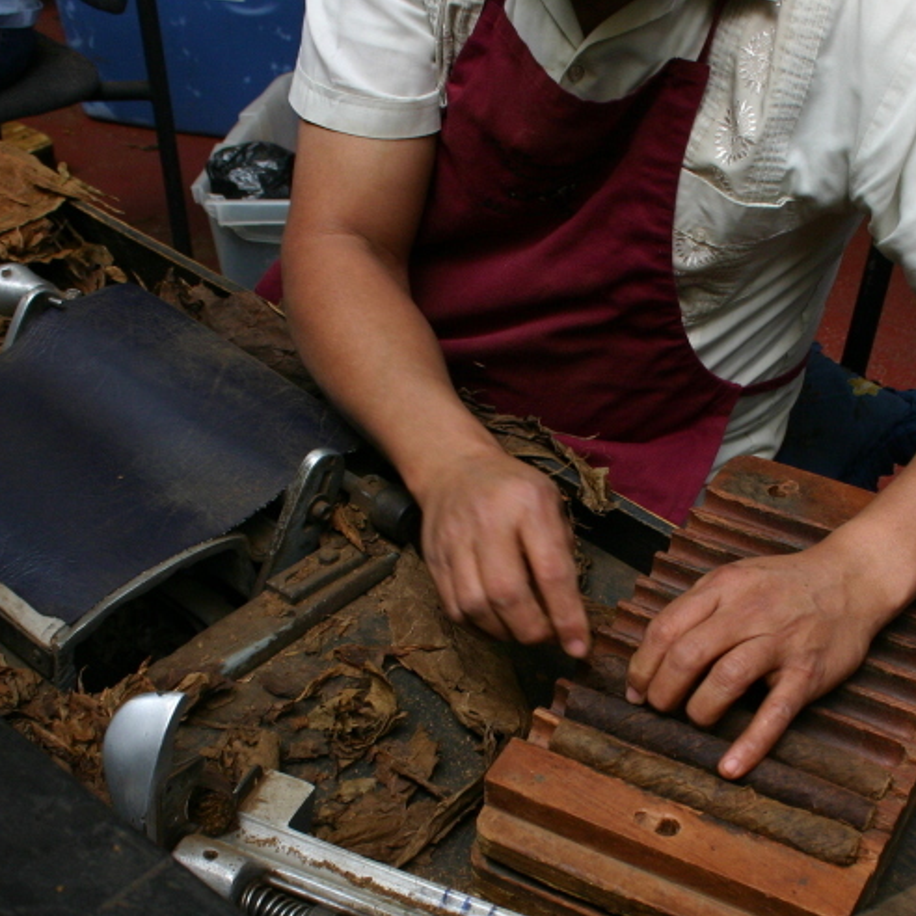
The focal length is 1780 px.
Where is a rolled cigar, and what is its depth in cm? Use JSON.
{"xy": [710, 754], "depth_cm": 74.2}
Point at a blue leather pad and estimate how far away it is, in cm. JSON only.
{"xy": [79, 449], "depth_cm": 90.9}
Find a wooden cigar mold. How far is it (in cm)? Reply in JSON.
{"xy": [766, 827], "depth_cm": 71.2}
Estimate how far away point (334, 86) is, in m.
0.963
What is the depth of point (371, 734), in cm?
81.4
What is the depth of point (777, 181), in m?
0.931
